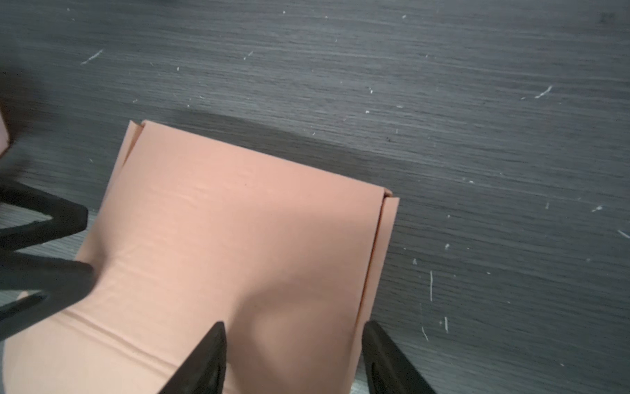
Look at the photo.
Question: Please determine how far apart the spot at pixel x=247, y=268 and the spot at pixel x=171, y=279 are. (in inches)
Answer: ~1.4 in

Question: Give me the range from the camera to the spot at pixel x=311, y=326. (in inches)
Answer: ~3.8 in

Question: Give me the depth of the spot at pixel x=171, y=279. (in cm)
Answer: ~10.3 cm

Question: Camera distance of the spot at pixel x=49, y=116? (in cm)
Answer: ~18.1 cm

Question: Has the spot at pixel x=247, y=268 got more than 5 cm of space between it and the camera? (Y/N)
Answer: Y

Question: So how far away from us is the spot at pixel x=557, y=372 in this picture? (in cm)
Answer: ~14.0 cm

